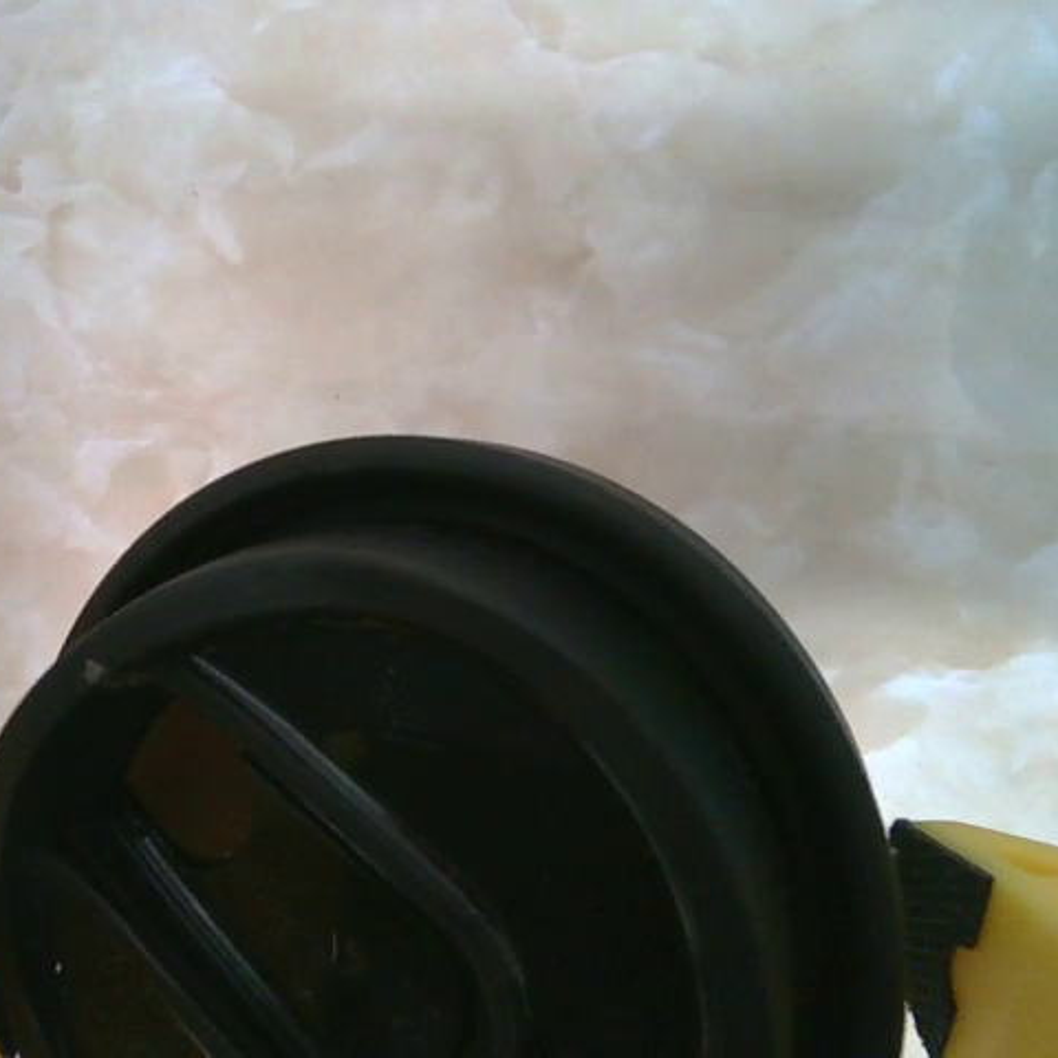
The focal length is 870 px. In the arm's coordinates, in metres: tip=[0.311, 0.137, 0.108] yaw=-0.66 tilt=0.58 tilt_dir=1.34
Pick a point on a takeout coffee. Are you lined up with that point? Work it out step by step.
Takeout coffee: pixel (422, 772)
Where the gripper would land: (469, 865)
Error right in the image ≈ 0.000 m
Error up in the image ≈ 0.013 m
Image right, in the arm's axes = (cos(yaw), sin(yaw)) = (cos(-0.66), sin(-0.66)) = (0.790, -0.613)
Image up, in the arm's axes = (-sin(yaw), cos(yaw)) = (0.613, 0.790)
Move = error right × image right + error up × image up = 0.000 × (0.790, -0.613) + 0.013 × (0.613, 0.790) = (0.008, 0.010) m
New position = tip + move = (0.311, 0.137) + (0.008, 0.010) = (0.319, 0.147) m
Length of the move = √(0.008² + 0.010²) = 0.013 m
Lined up (within 0.02 m)? 0.013 < 0.02, so yes
